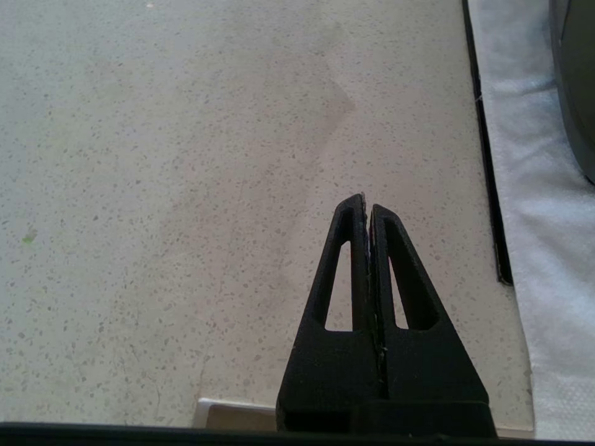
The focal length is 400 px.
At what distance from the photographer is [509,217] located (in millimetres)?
299

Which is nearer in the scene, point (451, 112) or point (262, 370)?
point (262, 370)

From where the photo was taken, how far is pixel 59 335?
273mm

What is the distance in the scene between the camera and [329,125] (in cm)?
35.2

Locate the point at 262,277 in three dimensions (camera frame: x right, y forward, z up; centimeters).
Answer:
(-2.4, 28.6, -3.9)

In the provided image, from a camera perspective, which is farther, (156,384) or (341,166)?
(341,166)

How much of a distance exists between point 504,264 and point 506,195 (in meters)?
0.06

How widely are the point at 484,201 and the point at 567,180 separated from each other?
7.1 centimetres

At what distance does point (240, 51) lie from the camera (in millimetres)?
405

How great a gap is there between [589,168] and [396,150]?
0.14 m

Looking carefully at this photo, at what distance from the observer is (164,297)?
281 mm

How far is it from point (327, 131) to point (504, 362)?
0.731ft

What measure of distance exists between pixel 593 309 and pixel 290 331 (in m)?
0.21

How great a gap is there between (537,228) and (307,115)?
21.0 cm

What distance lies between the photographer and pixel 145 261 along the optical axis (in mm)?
294

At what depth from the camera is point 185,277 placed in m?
0.29

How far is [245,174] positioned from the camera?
0.33m

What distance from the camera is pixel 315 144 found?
34.1 cm

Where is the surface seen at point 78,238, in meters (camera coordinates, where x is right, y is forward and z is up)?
(-0.159, 0.304, -0.012)

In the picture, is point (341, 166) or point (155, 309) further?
point (341, 166)

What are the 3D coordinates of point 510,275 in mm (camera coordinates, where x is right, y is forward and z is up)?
(153, 280, -38)
